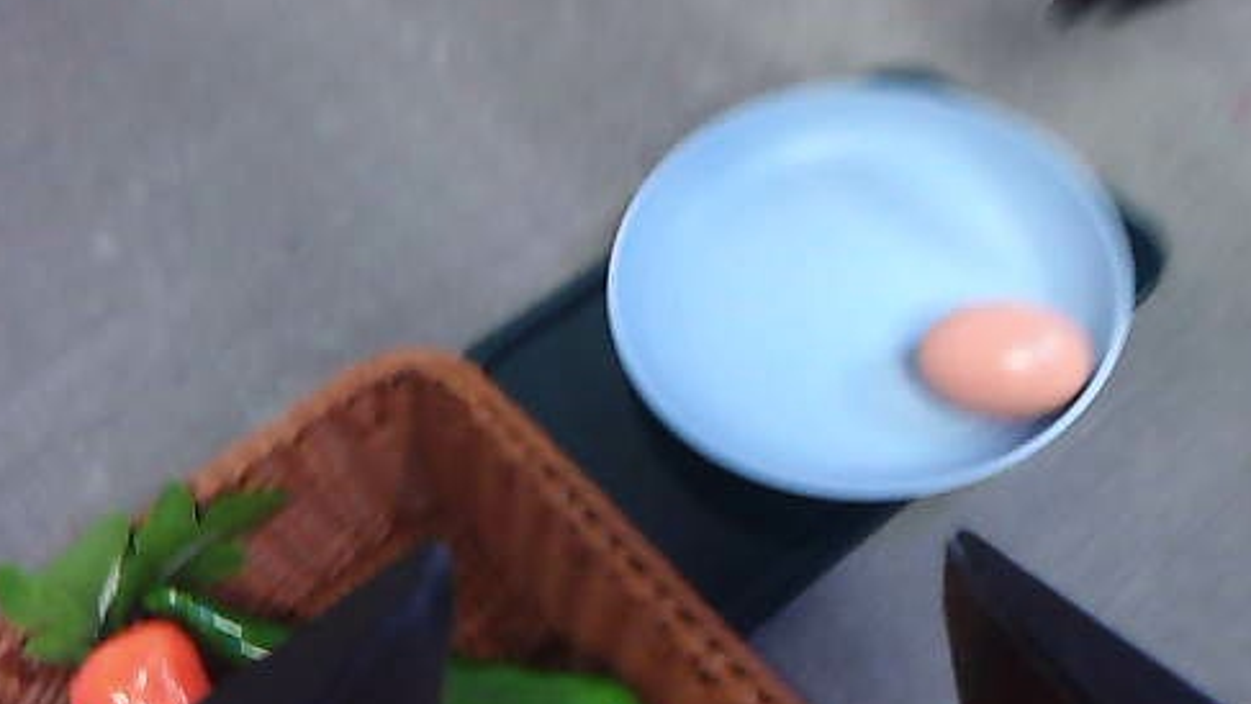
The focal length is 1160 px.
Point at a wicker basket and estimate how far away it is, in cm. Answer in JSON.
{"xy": [412, 448], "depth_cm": 43.2}
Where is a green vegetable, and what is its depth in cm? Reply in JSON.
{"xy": [70, 602], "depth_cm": 37.0}
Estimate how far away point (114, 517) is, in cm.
39.0
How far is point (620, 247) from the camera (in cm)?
49.4
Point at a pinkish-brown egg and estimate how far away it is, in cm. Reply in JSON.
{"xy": [1005, 358], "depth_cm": 44.2}
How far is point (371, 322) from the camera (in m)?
0.514
